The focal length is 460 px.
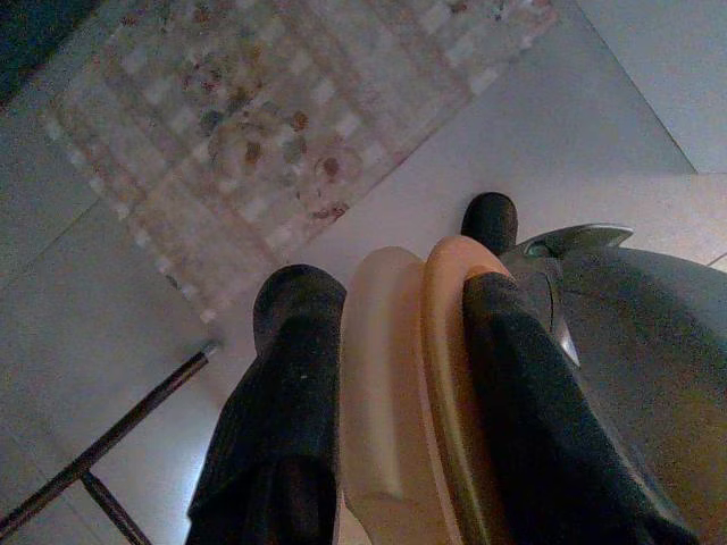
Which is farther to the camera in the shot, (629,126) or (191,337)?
(191,337)

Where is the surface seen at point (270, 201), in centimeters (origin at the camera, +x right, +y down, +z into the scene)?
(-13.8, -10.0, 65.1)

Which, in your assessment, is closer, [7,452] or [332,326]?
[332,326]

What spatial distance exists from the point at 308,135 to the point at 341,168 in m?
0.064

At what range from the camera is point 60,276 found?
0.722 meters

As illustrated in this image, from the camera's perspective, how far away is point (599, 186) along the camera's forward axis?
584mm

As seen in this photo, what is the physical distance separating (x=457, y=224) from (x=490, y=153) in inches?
3.97

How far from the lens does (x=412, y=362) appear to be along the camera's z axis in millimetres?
74

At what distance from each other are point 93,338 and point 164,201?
259 mm

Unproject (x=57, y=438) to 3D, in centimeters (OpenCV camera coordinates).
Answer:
(-52.4, 28.2, 76.5)

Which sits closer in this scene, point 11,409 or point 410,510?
point 410,510

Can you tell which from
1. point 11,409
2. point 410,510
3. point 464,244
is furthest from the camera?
point 11,409

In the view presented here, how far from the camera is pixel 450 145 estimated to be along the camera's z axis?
0.605 meters

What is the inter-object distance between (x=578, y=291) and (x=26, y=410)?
0.897m

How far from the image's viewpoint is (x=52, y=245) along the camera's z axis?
2.346 ft

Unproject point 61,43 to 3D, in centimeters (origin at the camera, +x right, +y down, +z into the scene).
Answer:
(-43.6, -32.5, 64.8)

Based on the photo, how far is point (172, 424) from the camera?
0.726 meters

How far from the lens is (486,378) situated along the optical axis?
0.216 ft

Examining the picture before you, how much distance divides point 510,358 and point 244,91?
2.136ft

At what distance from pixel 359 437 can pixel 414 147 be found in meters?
0.583

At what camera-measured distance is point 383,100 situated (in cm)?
60.8

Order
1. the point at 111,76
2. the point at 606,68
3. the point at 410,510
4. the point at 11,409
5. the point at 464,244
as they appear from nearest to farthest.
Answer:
1. the point at 410,510
2. the point at 464,244
3. the point at 606,68
4. the point at 111,76
5. the point at 11,409

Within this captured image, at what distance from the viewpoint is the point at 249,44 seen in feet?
2.028
